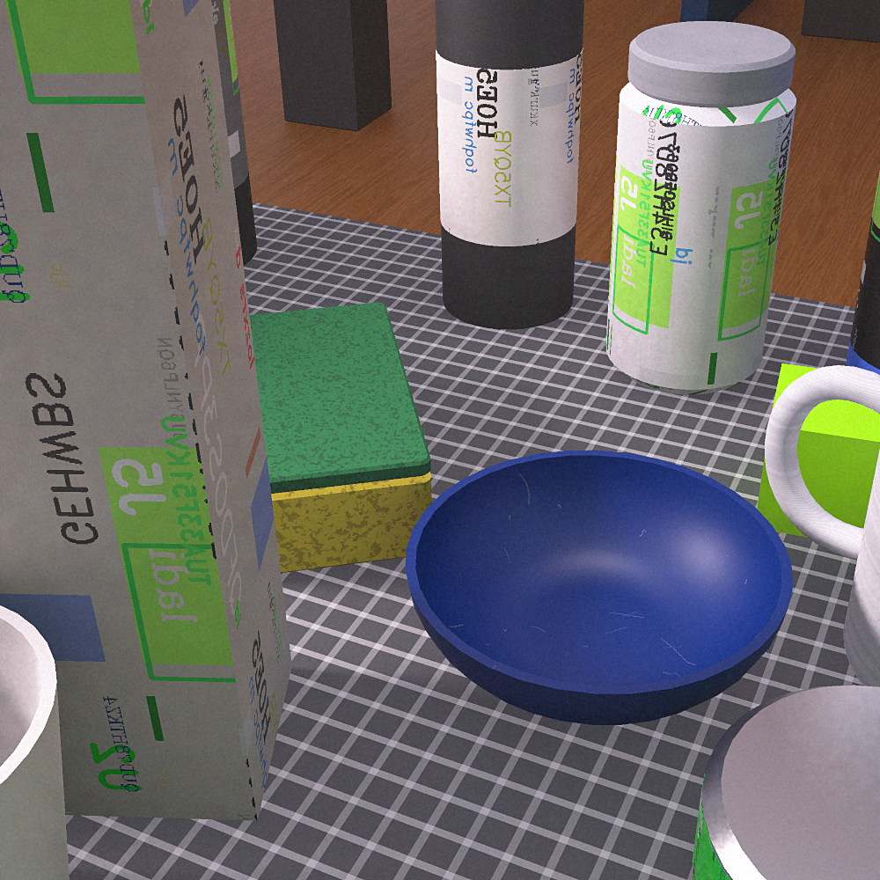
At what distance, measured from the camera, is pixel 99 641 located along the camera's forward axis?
0.298 metres

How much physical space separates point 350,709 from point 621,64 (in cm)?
299.8

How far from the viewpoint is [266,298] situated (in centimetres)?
58.5

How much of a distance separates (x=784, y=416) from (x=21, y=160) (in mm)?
236

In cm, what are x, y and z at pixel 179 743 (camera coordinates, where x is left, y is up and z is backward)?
(6.5, -7.6, -31.6)

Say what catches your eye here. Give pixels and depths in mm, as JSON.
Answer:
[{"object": "jar", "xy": [698, 202], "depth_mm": 454}]

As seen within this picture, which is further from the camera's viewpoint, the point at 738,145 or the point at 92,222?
the point at 738,145

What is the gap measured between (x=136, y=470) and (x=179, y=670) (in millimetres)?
58

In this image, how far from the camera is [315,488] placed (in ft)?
1.315

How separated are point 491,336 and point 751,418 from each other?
4.78 inches

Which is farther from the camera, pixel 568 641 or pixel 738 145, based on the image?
pixel 738 145

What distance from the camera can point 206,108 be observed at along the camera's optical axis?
26.9cm

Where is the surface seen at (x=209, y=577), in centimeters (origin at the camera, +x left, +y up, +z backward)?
(5.2, -3.1, -28.5)

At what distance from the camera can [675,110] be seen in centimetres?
44.3

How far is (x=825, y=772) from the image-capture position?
29.6 cm

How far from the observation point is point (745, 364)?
0.499 m

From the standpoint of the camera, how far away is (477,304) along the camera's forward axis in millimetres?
552

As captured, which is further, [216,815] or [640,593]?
[640,593]
